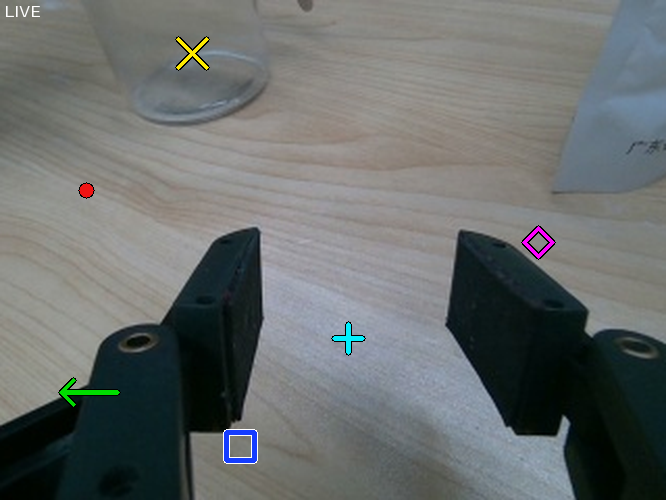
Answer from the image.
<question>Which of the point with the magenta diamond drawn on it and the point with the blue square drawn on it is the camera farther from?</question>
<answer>the point with the magenta diamond drawn on it</answer>
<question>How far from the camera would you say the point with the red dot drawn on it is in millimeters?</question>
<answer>~196 millimetres</answer>
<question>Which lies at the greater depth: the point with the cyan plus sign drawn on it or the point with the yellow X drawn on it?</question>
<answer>the point with the yellow X drawn on it</answer>
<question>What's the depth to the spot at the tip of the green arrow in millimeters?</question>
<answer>~136 millimetres</answer>
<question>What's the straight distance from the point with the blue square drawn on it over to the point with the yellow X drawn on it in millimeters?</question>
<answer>~164 millimetres</answer>
